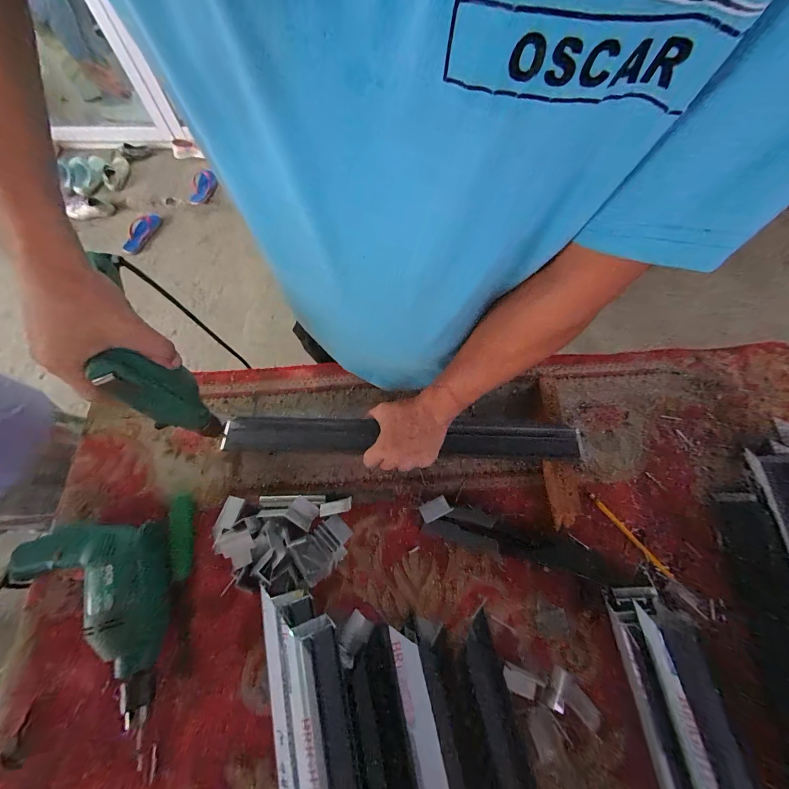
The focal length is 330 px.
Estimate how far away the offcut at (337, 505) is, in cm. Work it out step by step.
Edge pixels: (319, 510), (351, 504)
True span across the line of sight ≈ 4.8 cm
Span in pixels = √((351 − 319)² + (510 − 504)²) = 33 px
Distance = focal length × true span ÷ span in pixels = 330 × 4.8 ÷ 33 = 48.0 cm
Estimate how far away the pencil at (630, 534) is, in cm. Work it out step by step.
Edge pixels: (590, 496), (673, 579)
True span across the line of sight ≈ 17.2 cm
Span in pixels = √((673 − 590)² + (579 − 496)²) = 117 px
Distance = focal length × true span ÷ span in pixels = 330 × 17.2 ÷ 117 = 48.5 cm
